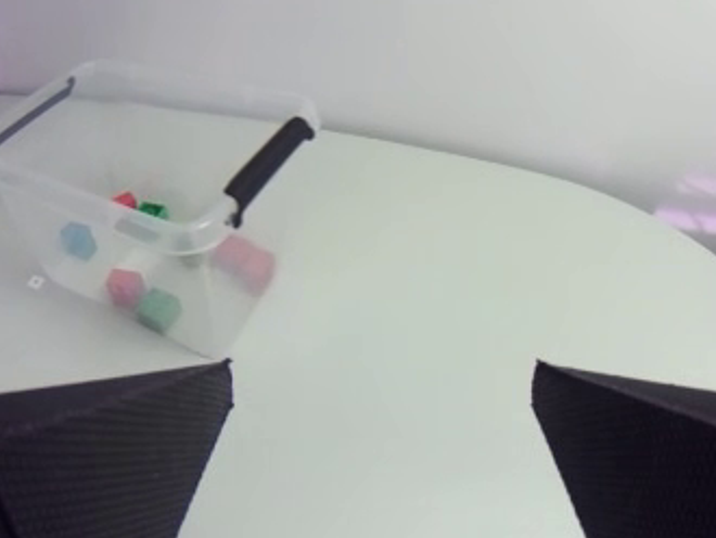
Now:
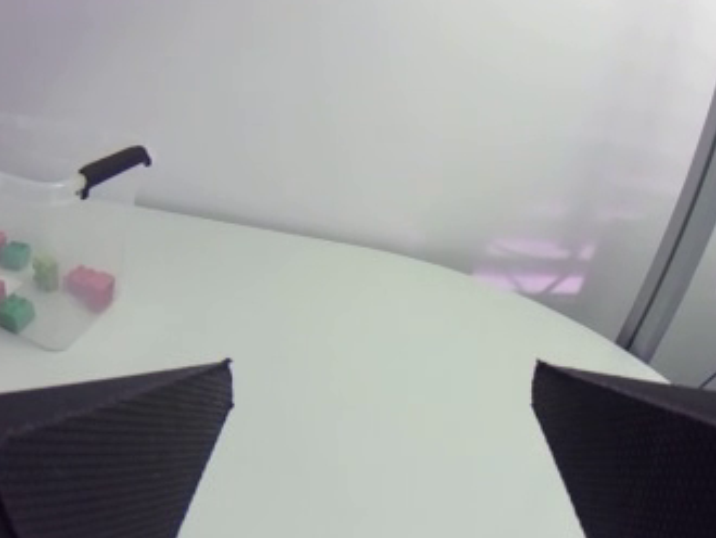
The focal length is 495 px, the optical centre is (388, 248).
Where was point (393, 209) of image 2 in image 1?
[583, 136]
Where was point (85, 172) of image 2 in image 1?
[234, 190]
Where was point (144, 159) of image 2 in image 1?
[306, 134]
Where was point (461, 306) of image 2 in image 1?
[650, 268]
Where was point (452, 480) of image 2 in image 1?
hidden
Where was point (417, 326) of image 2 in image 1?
[607, 298]
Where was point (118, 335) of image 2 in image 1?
[280, 322]
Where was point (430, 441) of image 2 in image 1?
hidden
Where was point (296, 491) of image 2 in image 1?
[479, 530]
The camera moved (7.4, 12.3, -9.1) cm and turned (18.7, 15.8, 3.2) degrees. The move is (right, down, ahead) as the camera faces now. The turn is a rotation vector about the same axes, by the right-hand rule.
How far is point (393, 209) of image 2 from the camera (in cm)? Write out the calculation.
Match in image 1: (583, 136)
Lens distortion: too large to triangulate
Depth by eye ≈ 82.1 cm
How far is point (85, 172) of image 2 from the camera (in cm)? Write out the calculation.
Match in image 1: (234, 190)
Lens distortion: too large to triangulate
Depth by eye ≈ 34.6 cm
